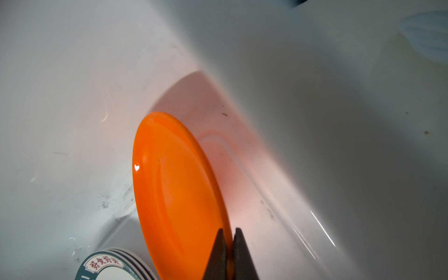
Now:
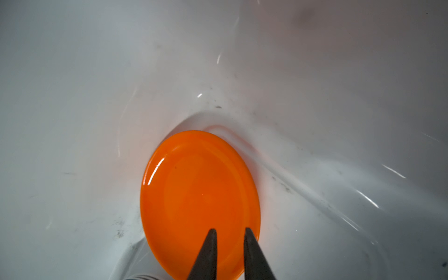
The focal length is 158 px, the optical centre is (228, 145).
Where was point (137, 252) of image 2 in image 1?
[119, 225]
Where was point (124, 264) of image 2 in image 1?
[104, 233]
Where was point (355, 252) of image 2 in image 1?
out of view
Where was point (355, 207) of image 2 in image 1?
[364, 262]
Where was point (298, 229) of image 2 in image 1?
[297, 262]
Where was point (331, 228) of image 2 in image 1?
[332, 273]
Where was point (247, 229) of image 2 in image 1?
on the gripper
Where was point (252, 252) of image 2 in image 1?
on the gripper
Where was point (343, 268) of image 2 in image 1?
out of view
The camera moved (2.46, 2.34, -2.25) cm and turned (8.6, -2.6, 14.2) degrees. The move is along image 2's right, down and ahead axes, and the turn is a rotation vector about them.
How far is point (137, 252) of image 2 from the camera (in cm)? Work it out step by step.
In image 1: (119, 225)
Lens distortion: small, but non-square pixels can throw off triangulation
Depth by eye ≈ 21.4 cm
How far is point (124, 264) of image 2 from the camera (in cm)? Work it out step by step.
In image 1: (104, 233)
Lens distortion: small, but non-square pixels can throw off triangulation
Depth by eye ≈ 22.3 cm
